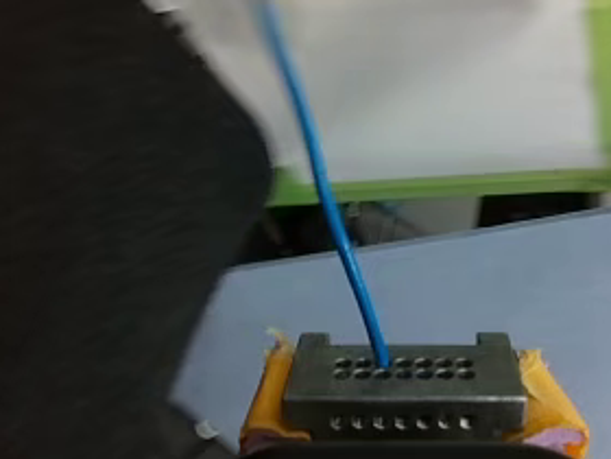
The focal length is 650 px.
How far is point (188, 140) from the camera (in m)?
0.47
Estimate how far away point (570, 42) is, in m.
0.36
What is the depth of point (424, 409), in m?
0.11
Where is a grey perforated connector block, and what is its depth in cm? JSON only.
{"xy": [448, 394], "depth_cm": 11.0}
